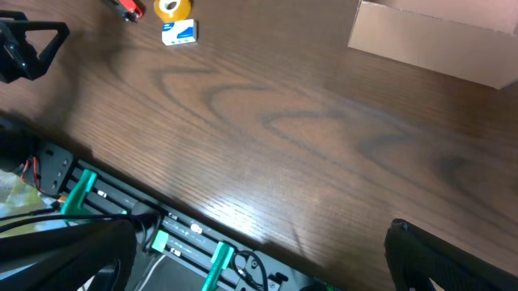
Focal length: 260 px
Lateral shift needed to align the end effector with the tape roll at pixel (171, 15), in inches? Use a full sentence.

For the fingers to line up with the tape roll at pixel (171, 15), the hand should shift 5.4 in to the left.

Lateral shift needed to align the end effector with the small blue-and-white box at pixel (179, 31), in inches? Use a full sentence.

For the fingers to line up with the small blue-and-white box at pixel (179, 31), the hand should shift 4.8 in to the left.

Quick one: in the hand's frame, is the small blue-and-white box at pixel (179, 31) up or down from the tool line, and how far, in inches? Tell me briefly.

It's 2.4 in up in the gripper's frame.

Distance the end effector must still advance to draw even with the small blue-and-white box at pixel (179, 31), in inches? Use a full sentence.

The gripper's remaining advance to be level with the small blue-and-white box at pixel (179, 31) is 14.5 in.

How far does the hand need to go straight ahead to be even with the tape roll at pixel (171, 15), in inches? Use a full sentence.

Measured along the approach axis, the fingertips are short of the tape roll at pixel (171, 15) by 15.2 in.

